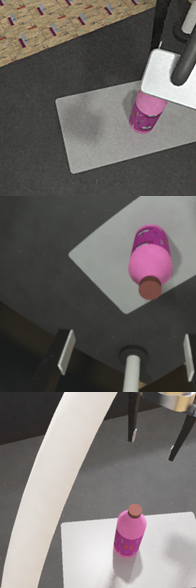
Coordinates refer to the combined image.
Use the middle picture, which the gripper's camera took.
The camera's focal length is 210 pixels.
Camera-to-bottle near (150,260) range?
approximately 28.9 cm
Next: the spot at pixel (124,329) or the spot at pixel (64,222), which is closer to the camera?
the spot at pixel (64,222)
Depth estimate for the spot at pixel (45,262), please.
approximately 51.4 cm
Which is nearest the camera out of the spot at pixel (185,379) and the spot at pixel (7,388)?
the spot at pixel (7,388)
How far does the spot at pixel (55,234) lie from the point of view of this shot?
approximately 46.7 cm
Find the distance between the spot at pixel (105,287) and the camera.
approximately 51.8 cm
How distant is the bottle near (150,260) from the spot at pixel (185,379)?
approximately 175.5 cm
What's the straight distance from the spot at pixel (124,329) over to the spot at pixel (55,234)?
approximately 30.8 cm
